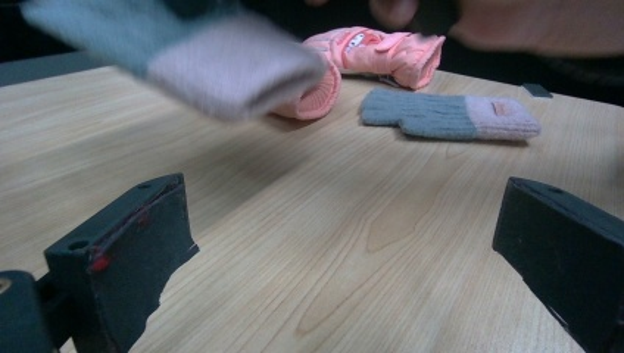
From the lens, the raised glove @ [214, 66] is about fifteen centimetres away.
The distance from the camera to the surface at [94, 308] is six centimetres.
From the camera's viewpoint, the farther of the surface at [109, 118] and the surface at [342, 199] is the surface at [109, 118].
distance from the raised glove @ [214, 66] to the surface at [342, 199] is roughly eleven centimetres
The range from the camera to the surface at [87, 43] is fourteen centimetres.
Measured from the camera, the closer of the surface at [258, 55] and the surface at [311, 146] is the surface at [258, 55].
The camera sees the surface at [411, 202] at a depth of twenty-one centimetres.
